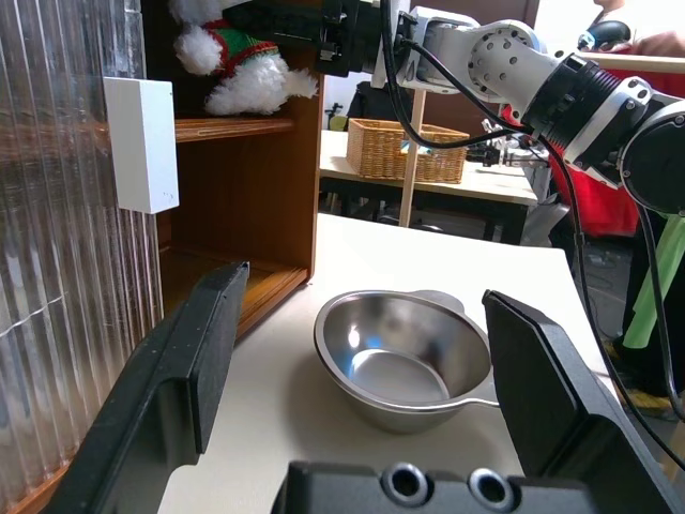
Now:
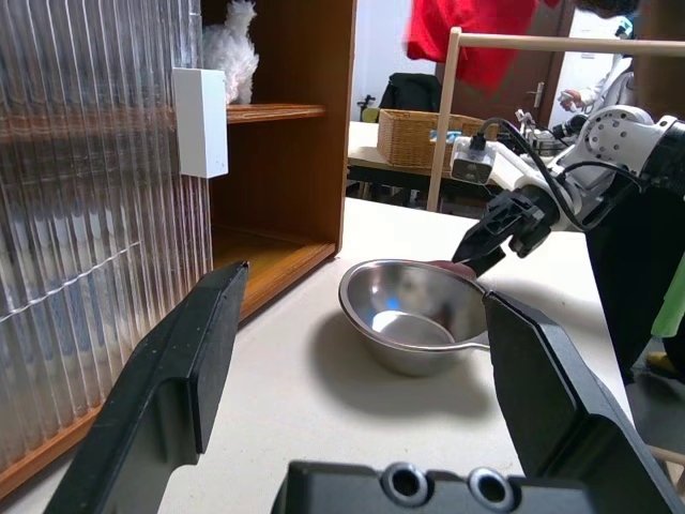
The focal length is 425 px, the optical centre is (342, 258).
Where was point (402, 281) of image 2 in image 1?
[385, 316]
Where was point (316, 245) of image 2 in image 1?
[286, 272]
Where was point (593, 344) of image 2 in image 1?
hidden
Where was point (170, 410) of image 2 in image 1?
on the gripper
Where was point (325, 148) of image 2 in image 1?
[295, 165]
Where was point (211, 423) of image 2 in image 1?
on the gripper
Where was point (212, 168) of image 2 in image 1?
[158, 202]
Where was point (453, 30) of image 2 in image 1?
hidden
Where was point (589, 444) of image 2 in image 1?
on the gripper
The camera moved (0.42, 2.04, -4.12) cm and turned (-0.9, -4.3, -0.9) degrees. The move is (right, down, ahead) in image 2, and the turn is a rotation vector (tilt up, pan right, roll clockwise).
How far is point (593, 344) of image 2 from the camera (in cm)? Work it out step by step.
In image 1: hidden, so can't triangulate
Depth ≈ 35.2 cm
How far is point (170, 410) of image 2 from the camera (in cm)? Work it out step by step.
In image 1: it moves with the camera, so can't triangulate
Depth ≈ 6.8 cm
